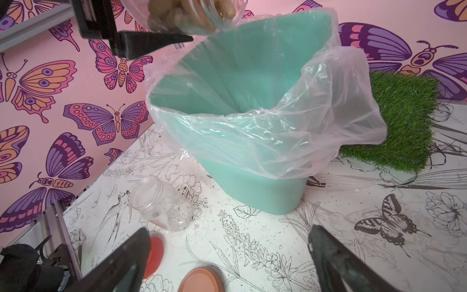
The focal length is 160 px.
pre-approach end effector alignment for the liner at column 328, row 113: Right 3.1 in and up 1.9 in
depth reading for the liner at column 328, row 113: 5.2 in
